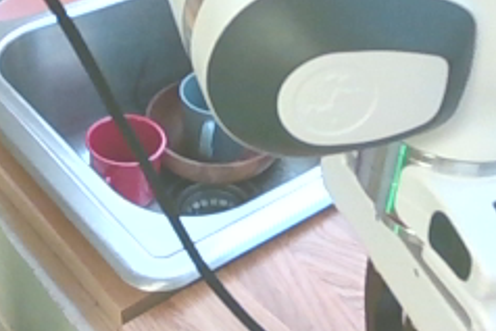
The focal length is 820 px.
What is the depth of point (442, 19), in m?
0.314
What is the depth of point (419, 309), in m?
0.437
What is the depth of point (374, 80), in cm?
31.7
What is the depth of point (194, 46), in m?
0.343
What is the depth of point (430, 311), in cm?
42.6
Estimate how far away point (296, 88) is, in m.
0.316
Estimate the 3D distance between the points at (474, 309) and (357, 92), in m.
0.126
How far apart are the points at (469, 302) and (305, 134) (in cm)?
12.0
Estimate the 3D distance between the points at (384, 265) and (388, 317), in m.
0.058
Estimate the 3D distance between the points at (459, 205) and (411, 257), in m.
0.076
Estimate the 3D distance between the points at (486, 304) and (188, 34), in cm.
17.9
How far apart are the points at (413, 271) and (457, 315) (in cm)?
4.0
